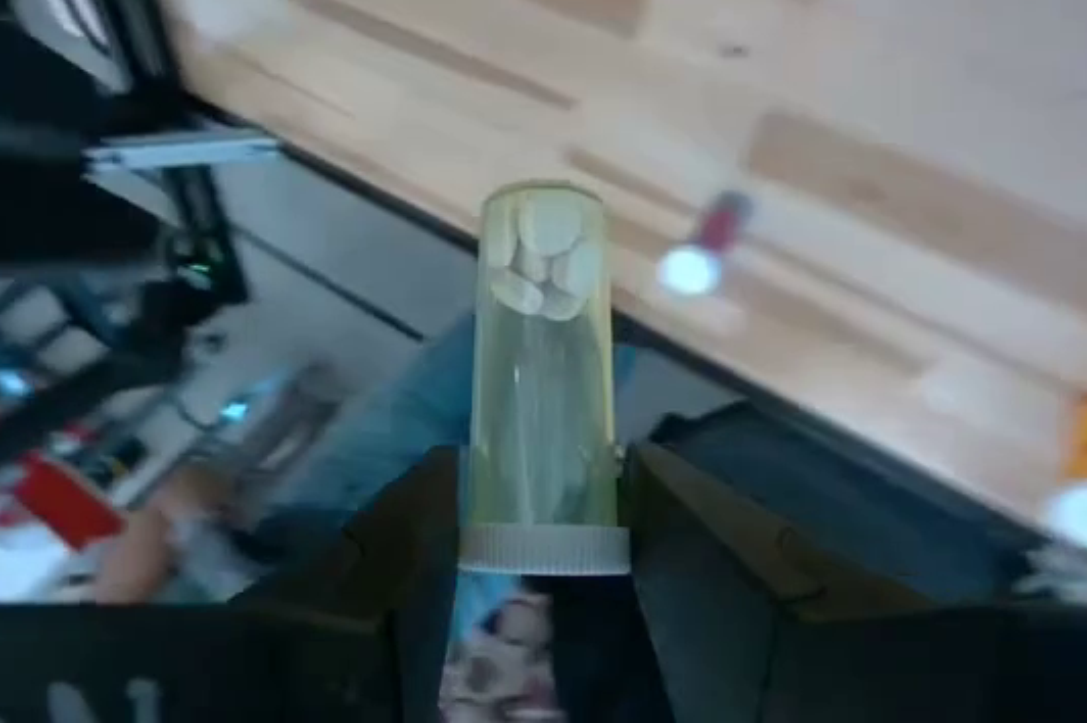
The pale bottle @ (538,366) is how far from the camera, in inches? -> 4
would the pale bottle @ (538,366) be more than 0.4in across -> yep
